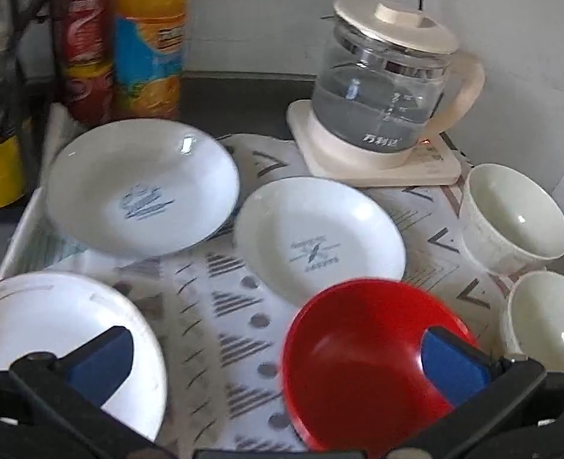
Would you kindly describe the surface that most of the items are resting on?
They are resting on a light covering with a dark geometric pattern.

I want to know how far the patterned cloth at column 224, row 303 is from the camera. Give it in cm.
I'd estimate 39.6 centimetres.

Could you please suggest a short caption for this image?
Tableware on a patterned covering

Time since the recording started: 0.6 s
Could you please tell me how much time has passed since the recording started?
0.6 seconds have passed since the recording started.

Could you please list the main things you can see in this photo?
Plates, bowls, an electric kettle and bottles

